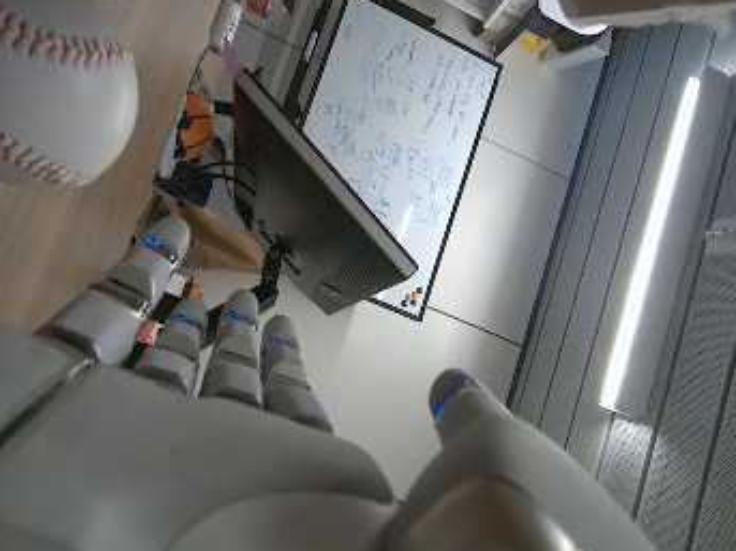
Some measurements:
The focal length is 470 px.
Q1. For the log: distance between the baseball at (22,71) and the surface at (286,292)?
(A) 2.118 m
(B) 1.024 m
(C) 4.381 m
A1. (A)

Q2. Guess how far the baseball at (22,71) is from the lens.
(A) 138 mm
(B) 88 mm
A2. (A)

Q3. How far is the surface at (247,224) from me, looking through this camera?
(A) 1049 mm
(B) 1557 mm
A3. (A)

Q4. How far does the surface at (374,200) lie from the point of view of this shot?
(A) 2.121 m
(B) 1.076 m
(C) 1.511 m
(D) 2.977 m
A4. (A)

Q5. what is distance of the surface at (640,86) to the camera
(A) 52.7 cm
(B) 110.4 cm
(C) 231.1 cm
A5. (C)

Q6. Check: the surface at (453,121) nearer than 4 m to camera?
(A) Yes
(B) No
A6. (A)

